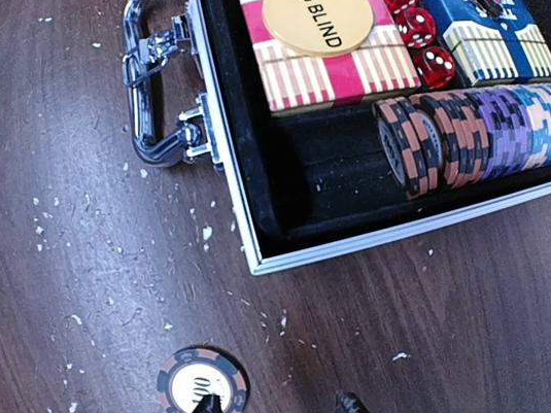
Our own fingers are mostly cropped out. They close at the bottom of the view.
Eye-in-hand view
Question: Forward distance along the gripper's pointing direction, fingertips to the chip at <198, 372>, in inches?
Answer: 1.5

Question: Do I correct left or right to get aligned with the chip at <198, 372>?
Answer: left

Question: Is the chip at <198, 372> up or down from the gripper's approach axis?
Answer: down

